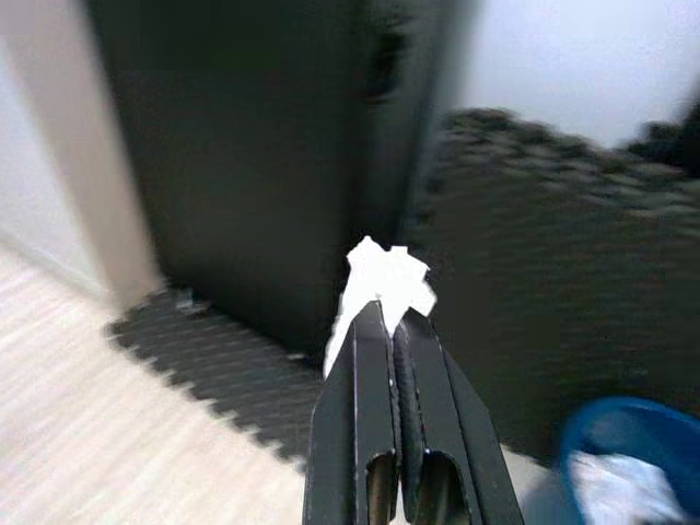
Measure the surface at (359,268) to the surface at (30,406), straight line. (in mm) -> 1072 millimeters
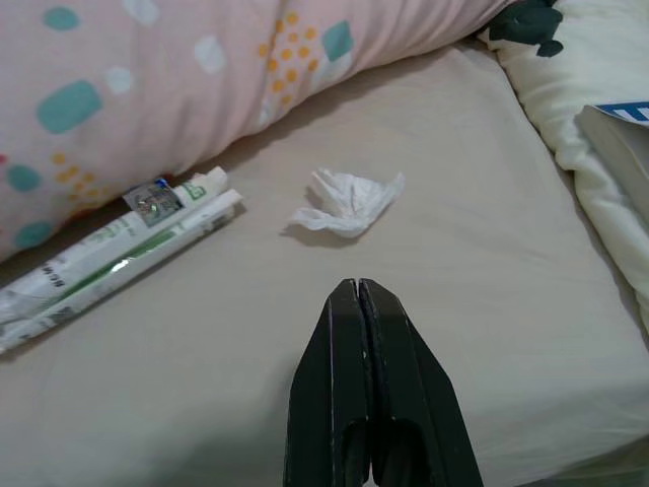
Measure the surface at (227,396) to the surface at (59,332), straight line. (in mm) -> 94 millimeters
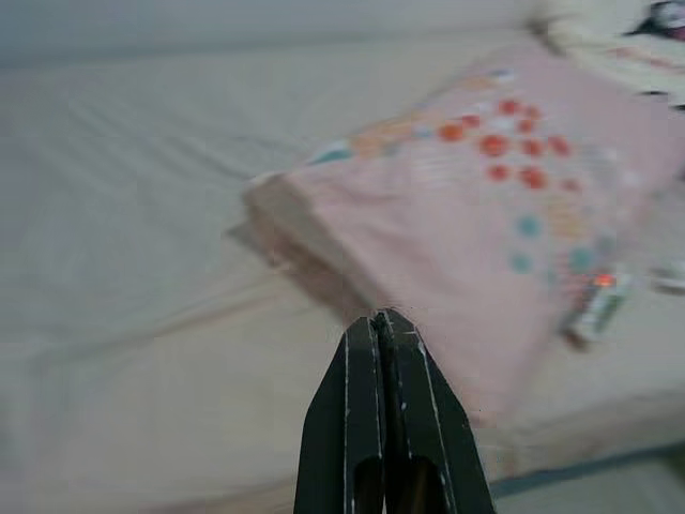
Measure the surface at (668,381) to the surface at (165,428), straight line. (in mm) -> 567 millimeters
